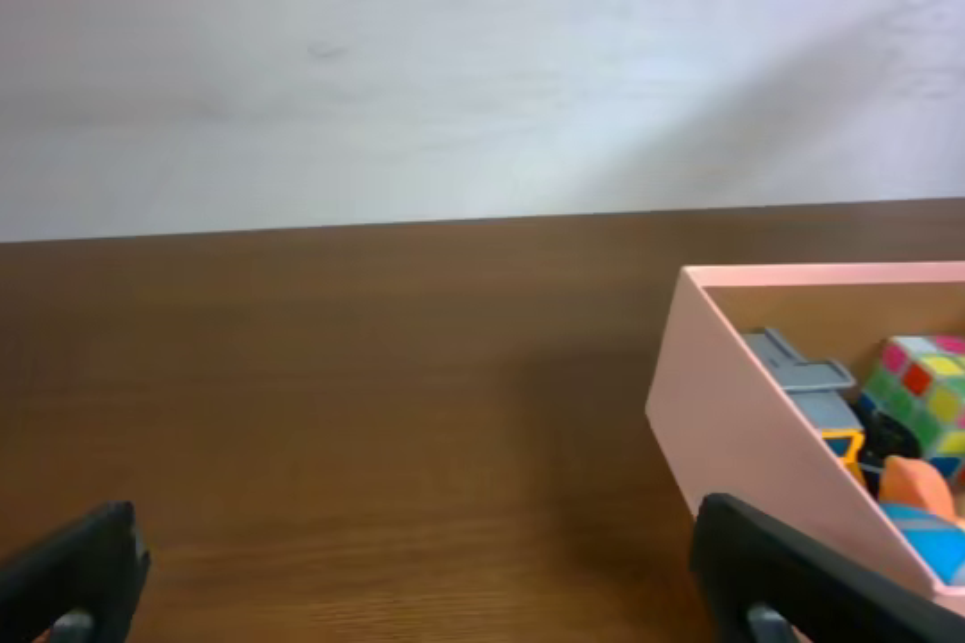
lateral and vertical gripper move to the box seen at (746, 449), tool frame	5 inches right / 3 inches down.
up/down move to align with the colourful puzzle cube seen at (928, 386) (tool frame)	4 inches down.
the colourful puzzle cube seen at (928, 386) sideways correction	10 inches right.
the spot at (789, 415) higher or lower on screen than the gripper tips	Higher.
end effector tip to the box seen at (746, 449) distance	8 inches.
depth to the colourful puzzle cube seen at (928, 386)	12 inches.
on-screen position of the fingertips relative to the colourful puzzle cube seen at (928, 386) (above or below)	Below.
